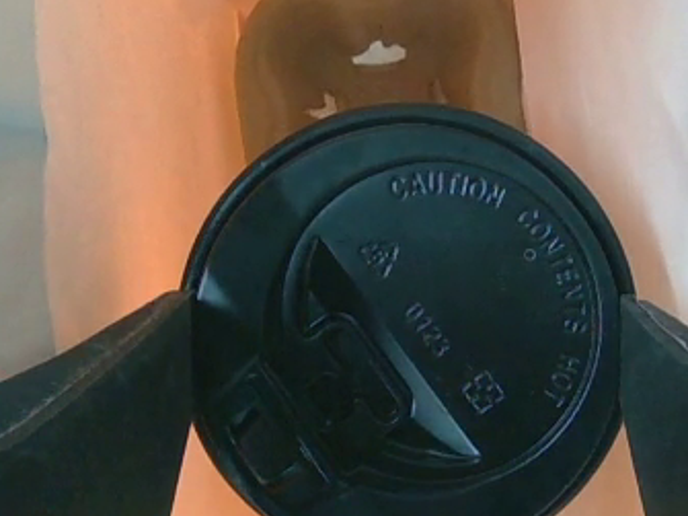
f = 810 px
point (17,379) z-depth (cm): 10.4
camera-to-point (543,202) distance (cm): 14.3
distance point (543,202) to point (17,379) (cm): 8.9
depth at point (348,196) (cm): 14.4
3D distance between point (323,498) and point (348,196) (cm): 5.3
